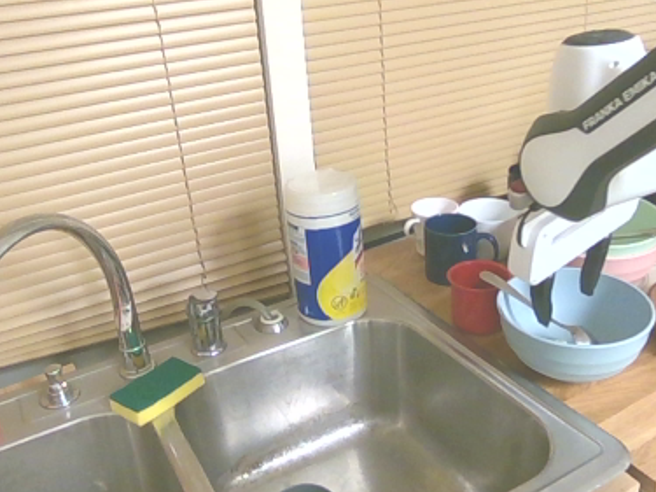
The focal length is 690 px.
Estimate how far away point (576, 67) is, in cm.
66.6
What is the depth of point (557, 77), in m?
0.690
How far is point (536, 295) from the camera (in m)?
0.818
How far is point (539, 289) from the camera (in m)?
0.806
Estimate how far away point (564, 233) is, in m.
0.761
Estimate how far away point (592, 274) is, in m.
0.864
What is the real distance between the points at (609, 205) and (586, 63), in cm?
14.5
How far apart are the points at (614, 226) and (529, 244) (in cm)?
15.3
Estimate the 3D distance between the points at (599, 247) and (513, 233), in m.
0.156
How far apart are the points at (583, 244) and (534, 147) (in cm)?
22.5
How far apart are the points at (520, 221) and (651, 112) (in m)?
0.235
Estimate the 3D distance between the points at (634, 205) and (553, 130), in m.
0.294
